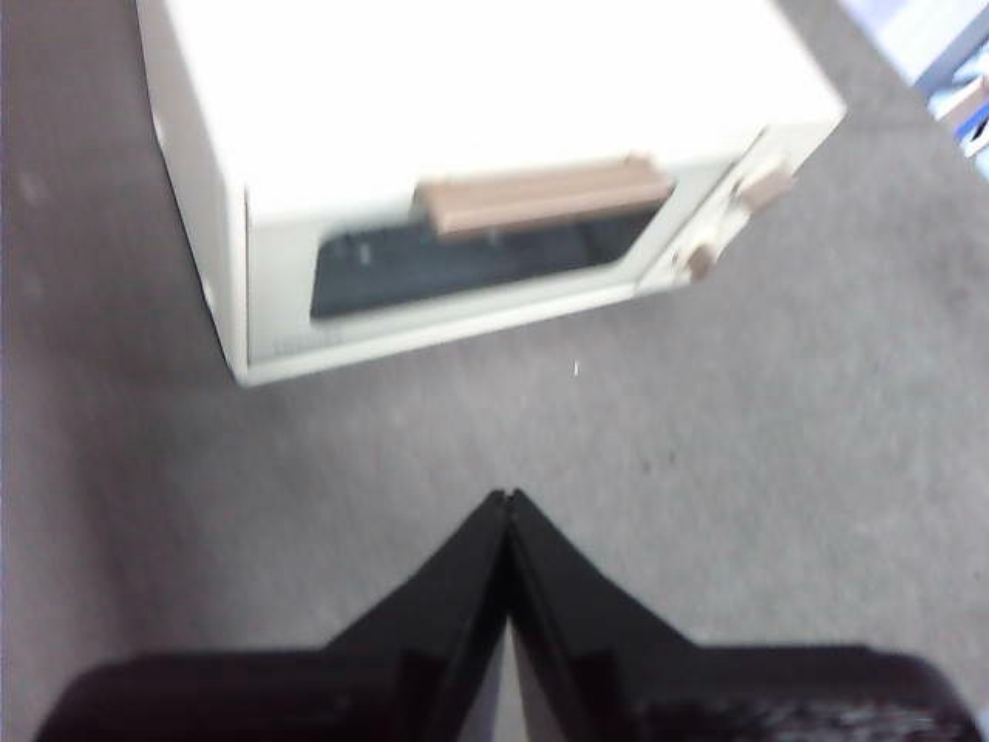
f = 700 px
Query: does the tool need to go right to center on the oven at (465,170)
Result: no
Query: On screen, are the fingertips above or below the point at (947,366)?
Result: below
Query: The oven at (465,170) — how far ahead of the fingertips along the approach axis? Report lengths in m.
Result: ~0.235 meters
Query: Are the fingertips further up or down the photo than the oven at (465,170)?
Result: down
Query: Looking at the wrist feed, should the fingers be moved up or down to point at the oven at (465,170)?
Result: up
